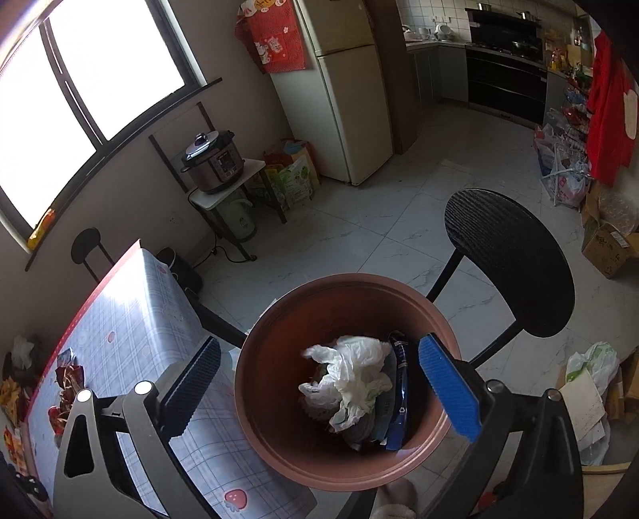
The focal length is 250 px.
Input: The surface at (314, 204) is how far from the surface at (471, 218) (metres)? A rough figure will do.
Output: 1.3
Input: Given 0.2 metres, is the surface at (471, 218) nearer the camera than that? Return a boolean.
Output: False
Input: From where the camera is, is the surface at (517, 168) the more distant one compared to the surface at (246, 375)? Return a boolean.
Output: True
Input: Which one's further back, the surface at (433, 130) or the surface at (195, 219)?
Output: surface at (433, 130)
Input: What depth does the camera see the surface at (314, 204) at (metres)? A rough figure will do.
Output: 1.5
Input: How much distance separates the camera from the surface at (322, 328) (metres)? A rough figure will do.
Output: 0.4
